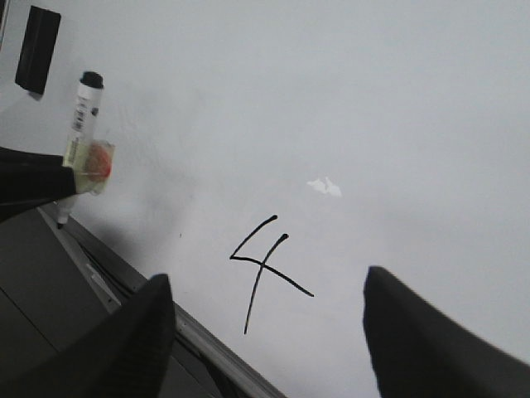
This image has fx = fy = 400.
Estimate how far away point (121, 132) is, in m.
0.487
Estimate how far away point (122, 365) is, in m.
0.078
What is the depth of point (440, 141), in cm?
25.0
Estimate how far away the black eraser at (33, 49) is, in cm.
56.8
